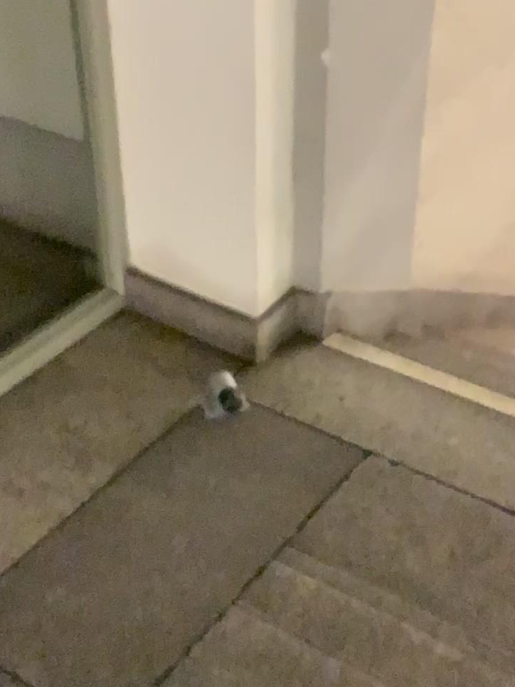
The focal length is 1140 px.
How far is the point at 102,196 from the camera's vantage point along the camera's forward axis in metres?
2.42

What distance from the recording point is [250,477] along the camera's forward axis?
2132mm

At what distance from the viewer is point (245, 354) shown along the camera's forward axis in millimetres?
2431

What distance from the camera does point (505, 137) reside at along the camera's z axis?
333 centimetres

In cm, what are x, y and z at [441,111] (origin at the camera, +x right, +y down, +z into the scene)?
(47, -59, 288)

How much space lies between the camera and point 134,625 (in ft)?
6.03

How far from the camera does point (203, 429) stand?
2.25m

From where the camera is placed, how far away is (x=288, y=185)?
7.48ft

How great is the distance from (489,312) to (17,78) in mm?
1619

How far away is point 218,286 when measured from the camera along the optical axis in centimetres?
239

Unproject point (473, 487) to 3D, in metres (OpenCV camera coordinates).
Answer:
(0.40, 0.27, 2.10)

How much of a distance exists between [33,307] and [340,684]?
1217 mm

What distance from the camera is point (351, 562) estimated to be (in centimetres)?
195

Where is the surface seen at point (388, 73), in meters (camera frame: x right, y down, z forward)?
(0.28, -0.58, 2.43)
